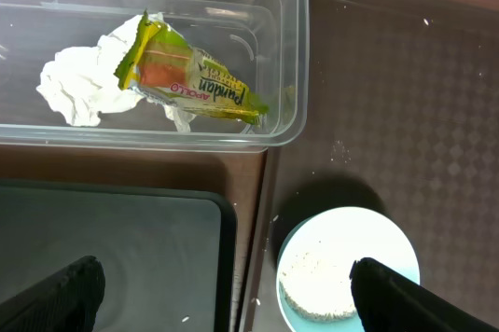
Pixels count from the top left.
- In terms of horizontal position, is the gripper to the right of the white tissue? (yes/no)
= Yes
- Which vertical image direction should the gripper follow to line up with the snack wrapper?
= up
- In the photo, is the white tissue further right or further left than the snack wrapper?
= left
